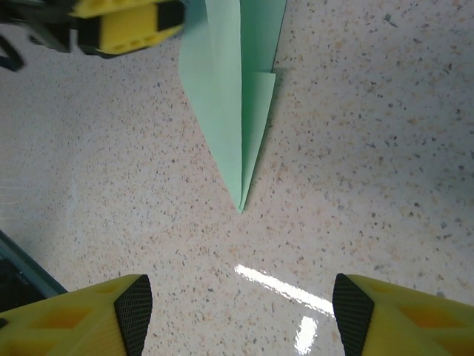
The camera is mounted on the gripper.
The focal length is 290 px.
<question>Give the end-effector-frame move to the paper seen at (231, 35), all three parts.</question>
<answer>left: 0.7 centimetres, up: 7.4 centimetres, forward: 16.8 centimetres</answer>
